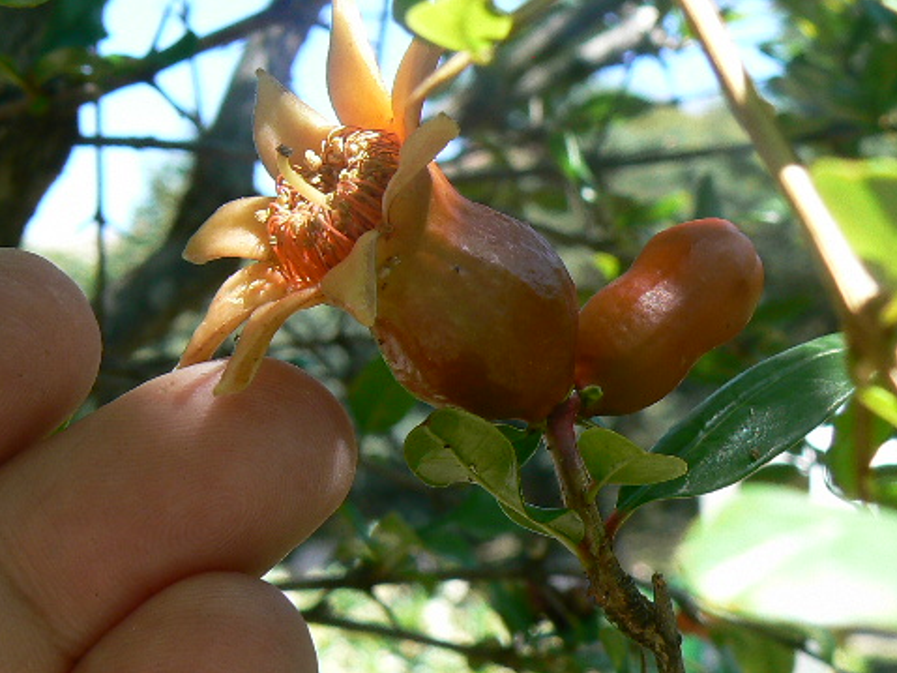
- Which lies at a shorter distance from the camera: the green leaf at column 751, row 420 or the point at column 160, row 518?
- The green leaf at column 751, row 420.
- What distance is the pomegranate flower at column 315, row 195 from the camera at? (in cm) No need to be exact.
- Approximately 15 cm.
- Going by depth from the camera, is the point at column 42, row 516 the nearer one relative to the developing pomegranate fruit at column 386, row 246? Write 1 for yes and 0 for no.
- 0
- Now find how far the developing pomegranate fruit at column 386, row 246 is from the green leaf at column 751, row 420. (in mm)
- Approximately 35 mm.
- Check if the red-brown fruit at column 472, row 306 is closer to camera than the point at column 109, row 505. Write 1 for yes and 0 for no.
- 1
